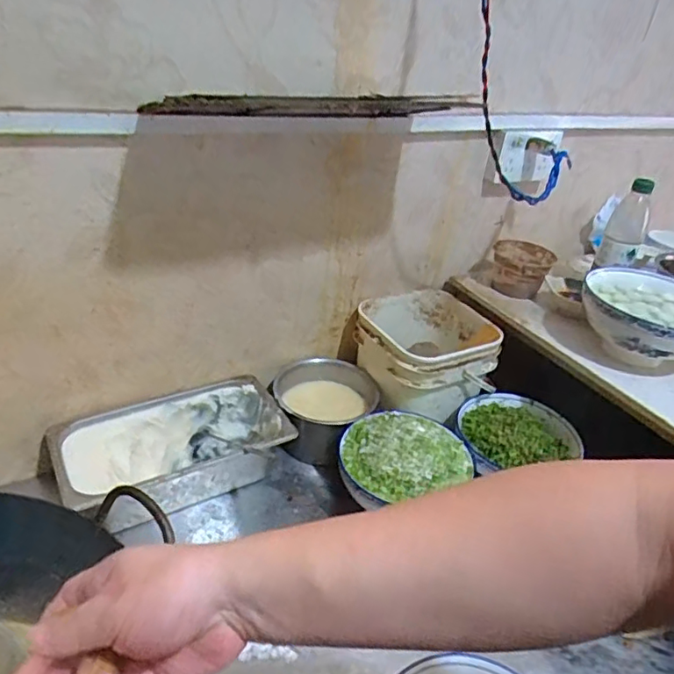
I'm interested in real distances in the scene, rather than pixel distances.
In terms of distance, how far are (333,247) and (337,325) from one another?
0.162 metres

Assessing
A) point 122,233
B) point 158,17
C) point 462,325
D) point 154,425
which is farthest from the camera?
point 462,325

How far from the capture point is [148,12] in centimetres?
62.1

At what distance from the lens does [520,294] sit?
104.2 centimetres

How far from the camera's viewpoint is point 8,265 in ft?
2.234

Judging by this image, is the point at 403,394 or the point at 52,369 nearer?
the point at 52,369

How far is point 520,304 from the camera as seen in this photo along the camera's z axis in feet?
3.323

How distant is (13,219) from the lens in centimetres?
65.7

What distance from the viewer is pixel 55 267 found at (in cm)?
71.2

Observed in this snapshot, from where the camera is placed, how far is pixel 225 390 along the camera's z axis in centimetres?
93.4

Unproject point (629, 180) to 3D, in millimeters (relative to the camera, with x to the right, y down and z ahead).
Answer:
(665, -356, 1278)

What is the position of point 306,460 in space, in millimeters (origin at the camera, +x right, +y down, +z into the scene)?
(-51, 206, 941)

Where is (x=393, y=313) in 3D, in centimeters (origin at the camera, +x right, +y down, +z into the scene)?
(10.8, -4.5, 107.6)

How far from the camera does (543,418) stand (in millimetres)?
948

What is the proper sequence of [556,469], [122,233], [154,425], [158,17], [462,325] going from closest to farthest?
[556,469]
[158,17]
[122,233]
[154,425]
[462,325]

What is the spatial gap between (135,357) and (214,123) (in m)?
0.356

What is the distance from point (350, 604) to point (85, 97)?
23.85 inches

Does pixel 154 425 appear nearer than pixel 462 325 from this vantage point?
Yes

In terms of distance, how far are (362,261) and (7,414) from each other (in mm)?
587

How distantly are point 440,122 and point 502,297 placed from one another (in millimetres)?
333

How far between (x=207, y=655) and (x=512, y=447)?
0.656 m

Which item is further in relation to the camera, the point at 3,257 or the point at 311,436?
the point at 311,436

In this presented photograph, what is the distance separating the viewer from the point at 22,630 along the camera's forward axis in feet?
1.697
